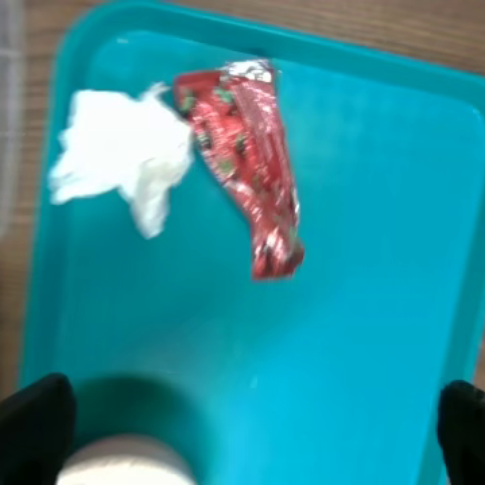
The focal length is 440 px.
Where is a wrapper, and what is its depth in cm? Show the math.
Position in the image: (245, 162)
Edges: (222, 70), (259, 279)
Size in pixels = √((259 - 222)² + (279 - 70)²) = 212 px
Actual size ≈ 13.2 cm
Distance from the camera = focal length · actual size / size in pixels = 440 · 13.2 / 212 = 27.4 cm
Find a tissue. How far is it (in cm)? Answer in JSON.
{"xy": [116, 155], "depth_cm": 24.6}
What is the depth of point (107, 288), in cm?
28.1
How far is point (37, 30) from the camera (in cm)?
25.6
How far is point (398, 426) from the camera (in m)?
0.327
